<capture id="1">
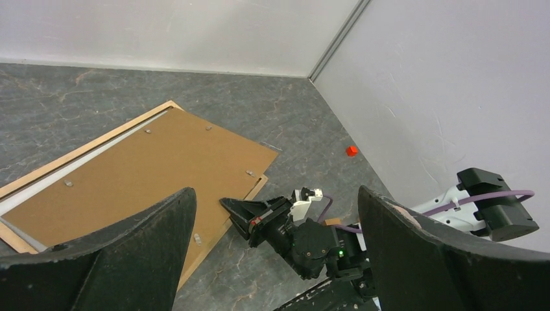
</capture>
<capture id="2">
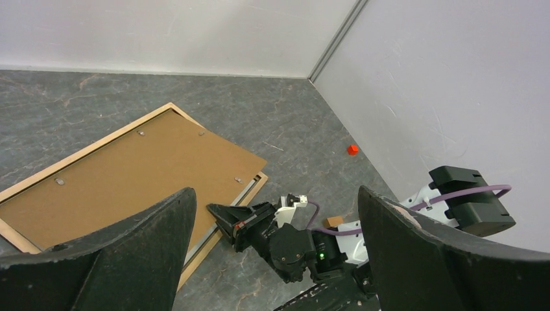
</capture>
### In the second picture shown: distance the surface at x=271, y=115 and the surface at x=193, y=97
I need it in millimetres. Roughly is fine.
253 mm

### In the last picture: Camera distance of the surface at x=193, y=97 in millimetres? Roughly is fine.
827 mm

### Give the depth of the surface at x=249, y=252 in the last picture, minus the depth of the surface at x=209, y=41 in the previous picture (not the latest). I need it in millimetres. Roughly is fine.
-231 mm

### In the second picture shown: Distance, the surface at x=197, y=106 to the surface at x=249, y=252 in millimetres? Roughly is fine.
442 mm

